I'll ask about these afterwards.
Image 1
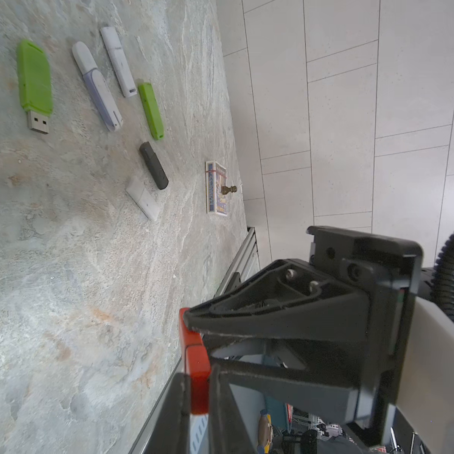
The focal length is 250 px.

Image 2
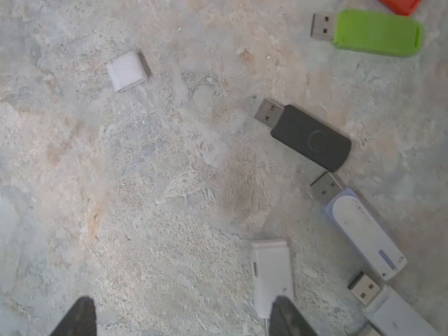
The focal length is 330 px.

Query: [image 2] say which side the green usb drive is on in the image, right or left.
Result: Right
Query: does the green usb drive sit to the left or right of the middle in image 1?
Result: Left
